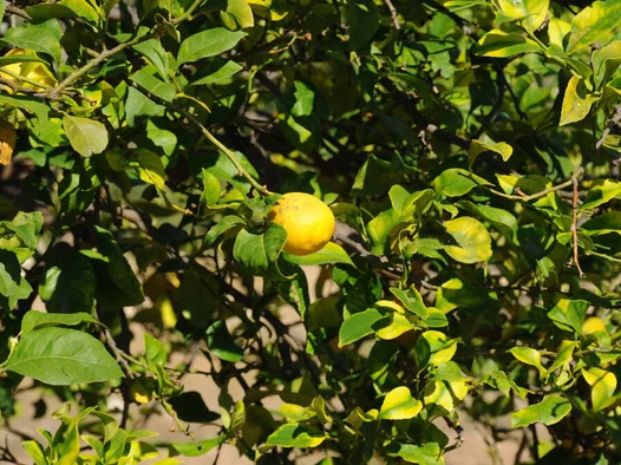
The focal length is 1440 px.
- If I drew a straight line from the lemon stem at 226,152 to the yellowing leaf at 504,45, how long would it be?
- 0.34 m
- What gripper opening do I need for the ripe lemon at 304,222?
- 0.06 m
- What's the end-to-end length of the thin twig at 575,222?
- 0.11 m
- Longest visible extent of the green leaf at 61,358?
- 0.10 m
